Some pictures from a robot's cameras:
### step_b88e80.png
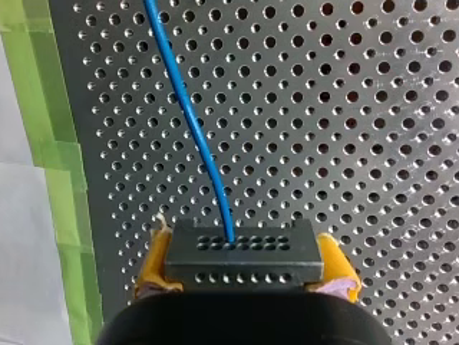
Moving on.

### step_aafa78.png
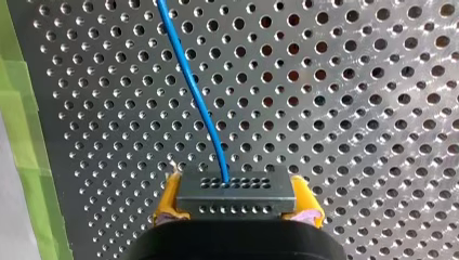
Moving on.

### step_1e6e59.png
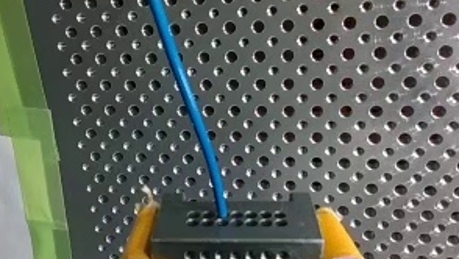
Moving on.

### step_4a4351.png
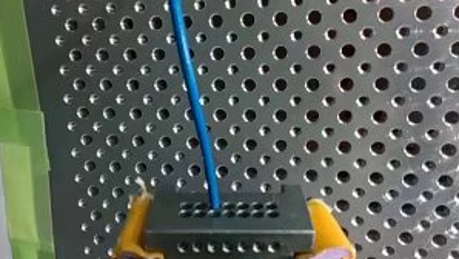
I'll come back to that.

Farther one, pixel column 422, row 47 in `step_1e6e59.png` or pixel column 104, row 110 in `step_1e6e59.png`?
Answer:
pixel column 104, row 110 in `step_1e6e59.png`
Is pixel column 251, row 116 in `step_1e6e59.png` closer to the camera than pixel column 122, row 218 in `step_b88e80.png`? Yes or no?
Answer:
Yes
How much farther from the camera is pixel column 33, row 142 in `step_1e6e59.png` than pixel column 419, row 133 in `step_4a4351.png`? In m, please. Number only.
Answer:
0.113
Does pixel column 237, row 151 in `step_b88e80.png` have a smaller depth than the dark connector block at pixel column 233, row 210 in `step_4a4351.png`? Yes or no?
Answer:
No
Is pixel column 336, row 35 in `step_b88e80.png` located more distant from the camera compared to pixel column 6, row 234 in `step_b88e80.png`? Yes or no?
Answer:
No
